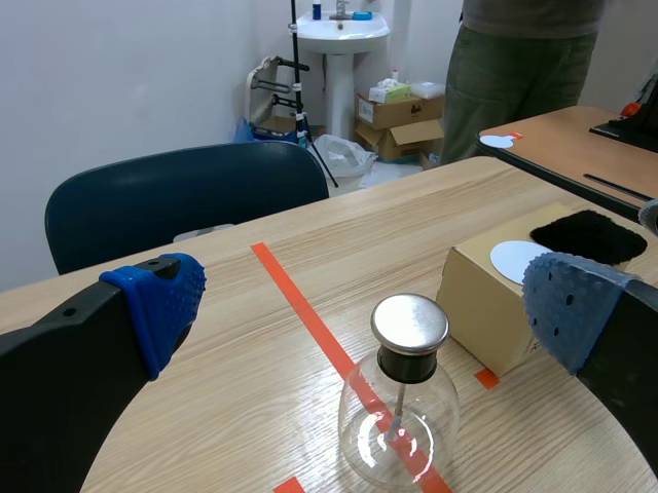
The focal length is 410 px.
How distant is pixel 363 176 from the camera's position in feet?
7.512

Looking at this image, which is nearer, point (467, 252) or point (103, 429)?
point (103, 429)

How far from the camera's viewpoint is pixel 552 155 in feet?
2.606

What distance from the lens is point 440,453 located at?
306mm

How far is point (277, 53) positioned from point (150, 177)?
2.201 meters

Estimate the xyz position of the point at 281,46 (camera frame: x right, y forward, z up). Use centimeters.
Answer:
(-31.4, 247.0, 128.1)

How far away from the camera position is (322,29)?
225.3 centimetres

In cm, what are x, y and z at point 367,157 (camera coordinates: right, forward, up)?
(19.9, 227.1, 54.5)

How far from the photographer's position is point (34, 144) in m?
0.910

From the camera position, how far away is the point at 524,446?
0.342m

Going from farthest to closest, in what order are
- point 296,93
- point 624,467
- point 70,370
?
point 296,93 → point 624,467 → point 70,370

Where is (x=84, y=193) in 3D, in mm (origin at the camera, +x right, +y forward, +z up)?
(-349, 565, 86)

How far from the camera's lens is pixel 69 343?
6.8cm

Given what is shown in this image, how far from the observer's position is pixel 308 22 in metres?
2.345

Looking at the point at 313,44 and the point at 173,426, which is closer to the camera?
the point at 173,426

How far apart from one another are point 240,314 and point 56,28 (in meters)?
0.948

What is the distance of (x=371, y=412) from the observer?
11.13 inches

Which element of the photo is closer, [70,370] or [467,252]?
[70,370]

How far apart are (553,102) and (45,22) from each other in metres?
1.304

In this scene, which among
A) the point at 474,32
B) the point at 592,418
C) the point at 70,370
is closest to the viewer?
the point at 70,370

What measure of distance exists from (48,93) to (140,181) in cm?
57.8

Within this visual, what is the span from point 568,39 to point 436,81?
4.684ft
